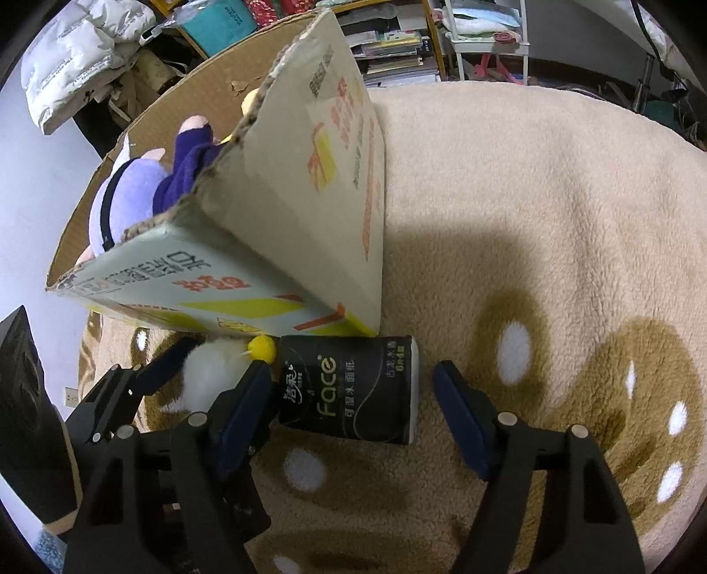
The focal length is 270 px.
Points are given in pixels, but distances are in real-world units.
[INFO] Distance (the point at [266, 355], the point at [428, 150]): 16 cm
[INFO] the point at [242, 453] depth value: 7 cm
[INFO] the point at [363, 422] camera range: 11 cm
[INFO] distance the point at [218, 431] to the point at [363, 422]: 6 cm
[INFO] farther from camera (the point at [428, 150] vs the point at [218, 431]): the point at [428, 150]
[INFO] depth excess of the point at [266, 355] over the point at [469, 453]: 7 cm
